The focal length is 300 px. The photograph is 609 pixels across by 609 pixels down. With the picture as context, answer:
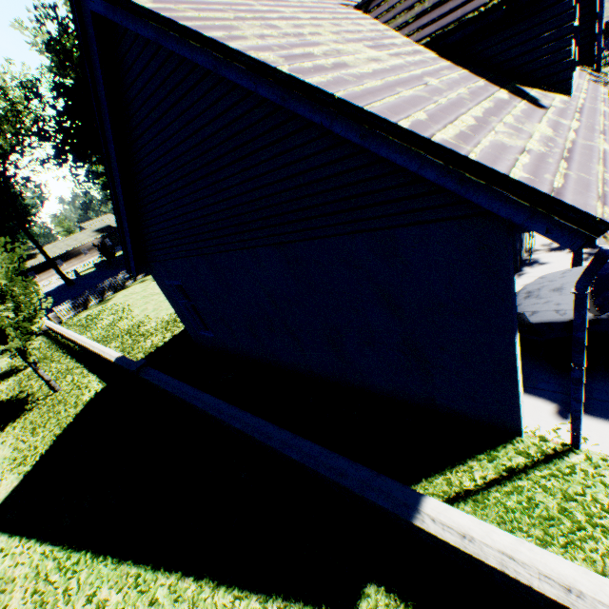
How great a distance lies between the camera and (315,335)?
6230mm

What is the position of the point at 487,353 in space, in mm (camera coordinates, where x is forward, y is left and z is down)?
(4074, -2451, 656)

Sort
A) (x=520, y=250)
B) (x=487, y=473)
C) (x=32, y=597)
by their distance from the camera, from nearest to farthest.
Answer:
1. (x=487, y=473)
2. (x=32, y=597)
3. (x=520, y=250)

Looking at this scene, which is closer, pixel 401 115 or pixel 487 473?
pixel 401 115

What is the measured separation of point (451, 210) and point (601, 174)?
4.34 feet

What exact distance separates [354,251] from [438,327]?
1607 millimetres

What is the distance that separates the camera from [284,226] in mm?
4984

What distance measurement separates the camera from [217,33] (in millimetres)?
3455

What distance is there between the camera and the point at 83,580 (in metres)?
5.15

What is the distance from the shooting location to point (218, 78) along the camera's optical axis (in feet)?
13.6

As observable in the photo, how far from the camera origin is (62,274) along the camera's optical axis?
44000mm

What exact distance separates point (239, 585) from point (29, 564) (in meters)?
4.68

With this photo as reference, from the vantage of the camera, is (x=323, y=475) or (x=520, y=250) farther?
(x=520, y=250)

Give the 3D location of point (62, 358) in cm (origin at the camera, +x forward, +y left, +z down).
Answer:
(1605, 1276, 283)

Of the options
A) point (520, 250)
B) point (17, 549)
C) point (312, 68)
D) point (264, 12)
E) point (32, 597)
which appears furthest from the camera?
point (520, 250)

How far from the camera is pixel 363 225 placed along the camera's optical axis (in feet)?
13.4

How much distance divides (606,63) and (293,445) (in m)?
60.3

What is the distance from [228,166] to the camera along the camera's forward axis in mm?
4973

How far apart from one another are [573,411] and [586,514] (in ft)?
3.74

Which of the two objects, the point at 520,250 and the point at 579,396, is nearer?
the point at 579,396

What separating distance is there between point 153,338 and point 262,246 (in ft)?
34.4

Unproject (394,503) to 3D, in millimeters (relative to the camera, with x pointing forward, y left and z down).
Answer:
(3664, -1082, 2399)

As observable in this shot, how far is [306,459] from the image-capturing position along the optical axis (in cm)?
463
